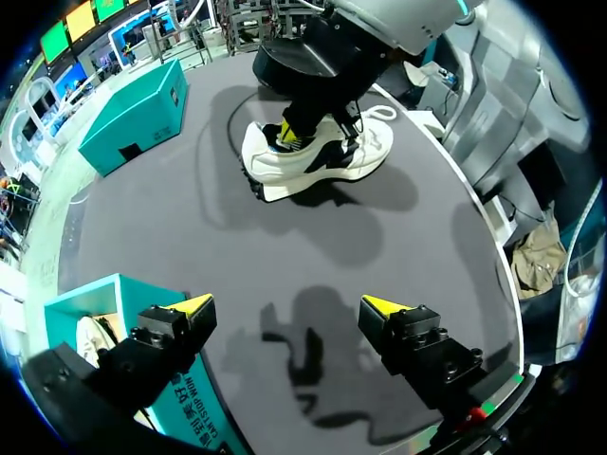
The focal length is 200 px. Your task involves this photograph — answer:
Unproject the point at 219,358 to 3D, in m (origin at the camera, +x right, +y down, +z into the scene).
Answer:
(-0.111, 0.189, 0.226)

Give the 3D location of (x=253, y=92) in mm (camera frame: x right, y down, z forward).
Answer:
(-127, -394, 482)

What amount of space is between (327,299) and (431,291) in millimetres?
175

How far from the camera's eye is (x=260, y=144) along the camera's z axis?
0.242m

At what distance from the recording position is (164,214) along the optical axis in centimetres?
32.0

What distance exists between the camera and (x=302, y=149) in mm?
266

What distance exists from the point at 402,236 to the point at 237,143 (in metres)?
0.367

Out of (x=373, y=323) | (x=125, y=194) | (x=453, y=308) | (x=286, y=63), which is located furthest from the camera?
(x=125, y=194)

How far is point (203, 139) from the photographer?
0.398m

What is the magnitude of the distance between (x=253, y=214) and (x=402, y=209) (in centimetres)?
25.7

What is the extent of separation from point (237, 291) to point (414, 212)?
0.324 metres

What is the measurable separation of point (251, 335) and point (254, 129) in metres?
0.274

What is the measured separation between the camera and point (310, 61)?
4.81 inches

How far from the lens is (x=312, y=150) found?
26.3 centimetres

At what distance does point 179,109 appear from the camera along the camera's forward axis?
42.8cm

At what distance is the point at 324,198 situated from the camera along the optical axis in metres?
0.329

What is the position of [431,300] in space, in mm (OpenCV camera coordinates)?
(215, 118, 255)

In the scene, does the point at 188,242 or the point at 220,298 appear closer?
the point at 220,298

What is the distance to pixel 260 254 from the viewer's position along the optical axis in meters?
0.291

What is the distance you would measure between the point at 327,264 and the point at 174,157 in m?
0.402

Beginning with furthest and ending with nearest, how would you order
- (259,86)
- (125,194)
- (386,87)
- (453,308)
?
(386,87), (259,86), (125,194), (453,308)

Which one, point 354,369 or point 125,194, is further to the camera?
point 125,194

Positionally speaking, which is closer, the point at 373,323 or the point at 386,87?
the point at 373,323
